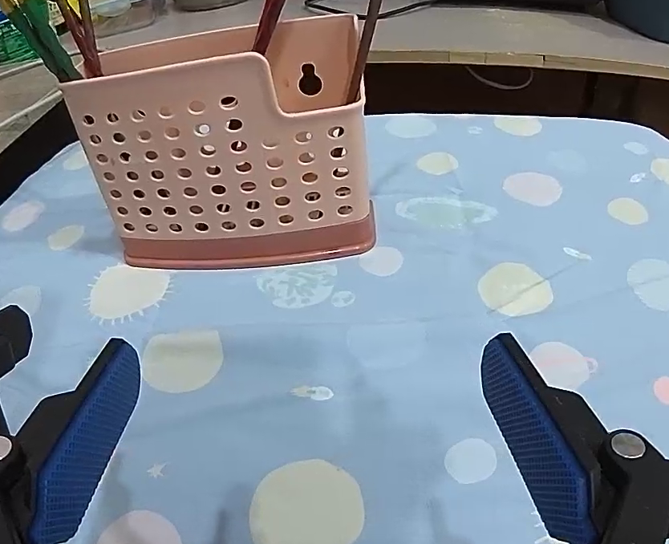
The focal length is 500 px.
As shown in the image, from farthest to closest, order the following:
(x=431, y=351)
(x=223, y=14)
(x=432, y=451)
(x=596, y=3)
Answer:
(x=223, y=14) > (x=596, y=3) > (x=431, y=351) > (x=432, y=451)

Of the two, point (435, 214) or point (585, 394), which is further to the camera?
point (435, 214)

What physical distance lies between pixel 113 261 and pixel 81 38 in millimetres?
167

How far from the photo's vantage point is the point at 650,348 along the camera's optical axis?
24.7 centimetres

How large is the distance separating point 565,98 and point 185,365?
640 mm

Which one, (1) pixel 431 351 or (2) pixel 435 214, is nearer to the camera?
(1) pixel 431 351

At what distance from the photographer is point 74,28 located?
0.271m

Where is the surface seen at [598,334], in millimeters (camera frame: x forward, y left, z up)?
(261, -153, -40)

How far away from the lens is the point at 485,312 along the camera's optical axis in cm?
28.7

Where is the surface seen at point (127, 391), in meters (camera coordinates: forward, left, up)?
(0.107, 0.048, -0.029)

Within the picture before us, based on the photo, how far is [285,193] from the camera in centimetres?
30.5

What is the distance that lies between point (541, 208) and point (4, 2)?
385mm

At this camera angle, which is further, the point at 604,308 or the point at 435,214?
the point at 435,214

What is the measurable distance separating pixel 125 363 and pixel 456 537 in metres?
0.167

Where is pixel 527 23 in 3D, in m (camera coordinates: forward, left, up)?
(0.597, -0.276, 0.339)

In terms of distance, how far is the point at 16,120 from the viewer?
16.96 inches

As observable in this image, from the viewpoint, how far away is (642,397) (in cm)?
22.6

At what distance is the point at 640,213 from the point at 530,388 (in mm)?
318

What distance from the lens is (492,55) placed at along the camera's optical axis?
521mm

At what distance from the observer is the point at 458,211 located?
0.359 metres

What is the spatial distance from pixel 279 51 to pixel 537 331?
9.28 inches

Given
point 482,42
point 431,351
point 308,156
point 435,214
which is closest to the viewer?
point 431,351

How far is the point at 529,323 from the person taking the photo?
0.275 m
